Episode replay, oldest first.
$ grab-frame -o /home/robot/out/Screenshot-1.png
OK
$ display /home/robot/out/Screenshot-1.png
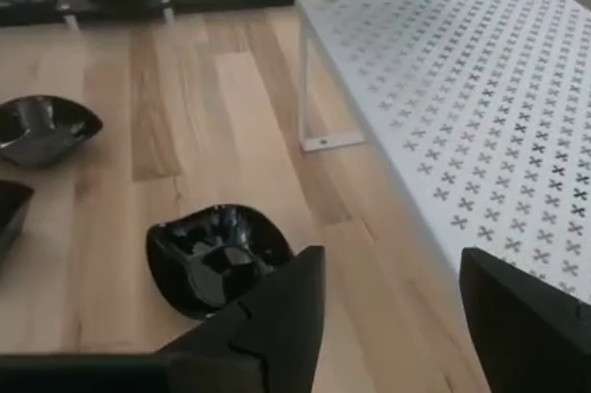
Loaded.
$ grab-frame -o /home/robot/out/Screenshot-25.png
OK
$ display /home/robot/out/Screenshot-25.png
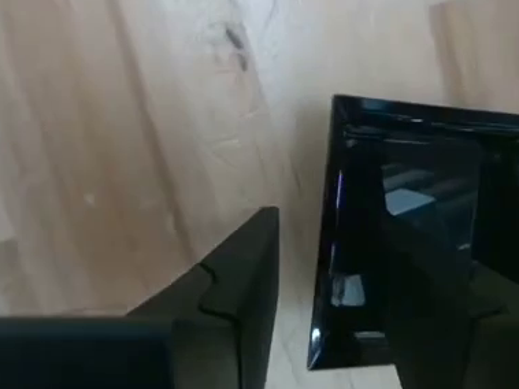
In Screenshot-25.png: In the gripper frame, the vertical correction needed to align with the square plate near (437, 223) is 0.2 centimeters up.
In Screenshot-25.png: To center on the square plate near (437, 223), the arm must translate right.
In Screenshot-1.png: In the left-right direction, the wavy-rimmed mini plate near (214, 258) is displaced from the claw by 10.4 centimeters left.
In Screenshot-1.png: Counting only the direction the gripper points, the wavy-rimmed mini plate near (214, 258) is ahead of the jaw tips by 16.7 centimeters.
